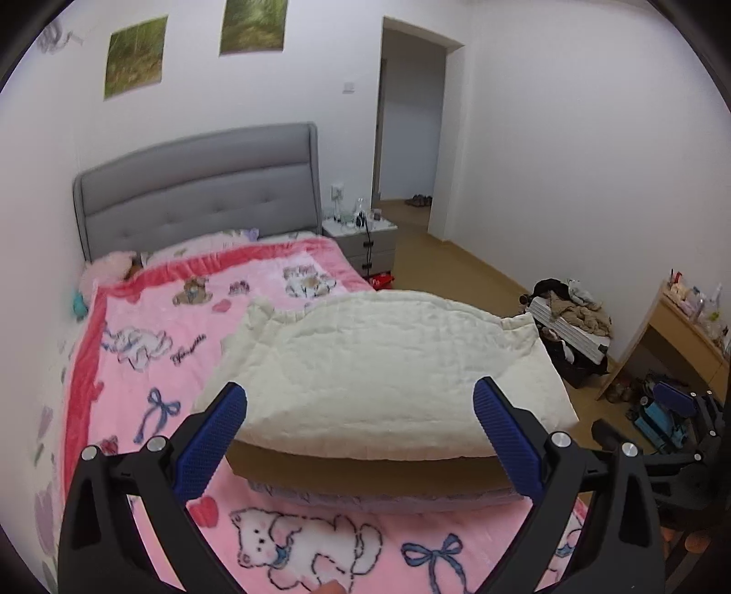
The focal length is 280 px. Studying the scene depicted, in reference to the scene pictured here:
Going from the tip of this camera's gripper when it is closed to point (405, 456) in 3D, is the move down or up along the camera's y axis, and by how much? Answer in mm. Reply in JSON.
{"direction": "down", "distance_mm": 131}

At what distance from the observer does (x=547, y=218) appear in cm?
166.6

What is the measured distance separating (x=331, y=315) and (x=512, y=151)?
2214 millimetres

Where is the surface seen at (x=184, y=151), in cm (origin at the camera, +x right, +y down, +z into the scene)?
(-98.6, -86.9, 115.4)

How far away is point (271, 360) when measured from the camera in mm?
341

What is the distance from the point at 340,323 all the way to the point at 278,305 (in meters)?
0.66

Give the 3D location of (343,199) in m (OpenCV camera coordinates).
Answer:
(-0.132, -0.788, 1.943)

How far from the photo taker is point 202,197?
1306mm

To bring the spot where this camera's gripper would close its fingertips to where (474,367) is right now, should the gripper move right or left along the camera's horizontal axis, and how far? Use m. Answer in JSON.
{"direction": "right", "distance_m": 0.142}

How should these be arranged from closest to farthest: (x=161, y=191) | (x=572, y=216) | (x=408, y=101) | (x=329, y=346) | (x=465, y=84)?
(x=329, y=346), (x=161, y=191), (x=572, y=216), (x=465, y=84), (x=408, y=101)

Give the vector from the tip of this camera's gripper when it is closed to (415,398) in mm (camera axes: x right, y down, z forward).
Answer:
(59, 64, 159)

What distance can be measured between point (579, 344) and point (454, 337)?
1.40 meters

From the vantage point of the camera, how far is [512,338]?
1.290 ft

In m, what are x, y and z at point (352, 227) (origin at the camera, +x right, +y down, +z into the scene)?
(-0.061, -0.512, 1.757)

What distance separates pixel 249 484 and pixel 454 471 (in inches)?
14.20

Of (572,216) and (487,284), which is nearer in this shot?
(572,216)

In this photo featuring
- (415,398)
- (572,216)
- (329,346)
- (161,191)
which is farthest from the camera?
(572,216)

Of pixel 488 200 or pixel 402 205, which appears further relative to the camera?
pixel 402 205

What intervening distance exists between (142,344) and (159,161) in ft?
3.52

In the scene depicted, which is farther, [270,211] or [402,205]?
[402,205]

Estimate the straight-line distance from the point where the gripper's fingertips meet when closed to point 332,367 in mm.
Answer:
190

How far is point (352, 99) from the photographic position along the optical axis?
153.5cm

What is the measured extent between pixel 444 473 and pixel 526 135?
2.26 meters

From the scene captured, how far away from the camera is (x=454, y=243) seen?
2.75 meters

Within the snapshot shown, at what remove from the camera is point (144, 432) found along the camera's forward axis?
1.612ft

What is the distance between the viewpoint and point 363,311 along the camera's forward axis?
1.231ft

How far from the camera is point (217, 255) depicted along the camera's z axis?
47.15 inches
